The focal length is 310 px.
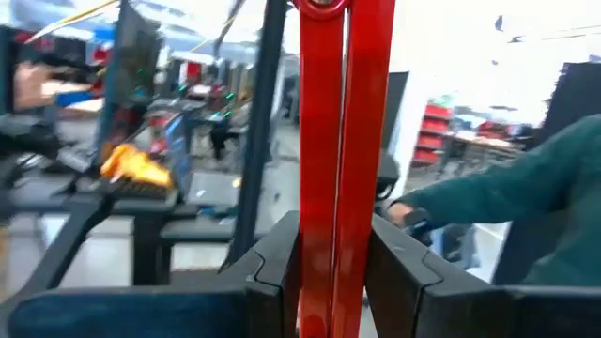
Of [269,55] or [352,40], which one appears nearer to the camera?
[352,40]

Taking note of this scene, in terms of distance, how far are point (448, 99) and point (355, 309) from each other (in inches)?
163.18

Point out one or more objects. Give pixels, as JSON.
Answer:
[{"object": "joint", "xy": [323, 7]}]

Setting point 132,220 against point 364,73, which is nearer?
point 364,73

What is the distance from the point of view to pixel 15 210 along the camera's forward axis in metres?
0.412

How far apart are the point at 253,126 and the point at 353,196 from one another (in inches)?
15.46

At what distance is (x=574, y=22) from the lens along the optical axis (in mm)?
3357

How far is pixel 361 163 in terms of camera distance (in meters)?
0.078

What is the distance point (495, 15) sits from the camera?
3.553m

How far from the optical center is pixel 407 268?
0.066 m

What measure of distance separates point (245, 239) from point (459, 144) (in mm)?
3929

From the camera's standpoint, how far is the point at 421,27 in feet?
11.235

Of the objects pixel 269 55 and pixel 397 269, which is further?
pixel 269 55

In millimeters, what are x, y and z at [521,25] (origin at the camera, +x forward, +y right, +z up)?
(3592, 2610, 1743)

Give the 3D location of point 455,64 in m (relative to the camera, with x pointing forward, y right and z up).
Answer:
(3.621, 1.832, 1.288)

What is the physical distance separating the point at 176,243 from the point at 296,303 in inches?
35.41

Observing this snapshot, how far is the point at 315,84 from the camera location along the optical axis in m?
0.072

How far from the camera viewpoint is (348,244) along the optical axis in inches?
3.33
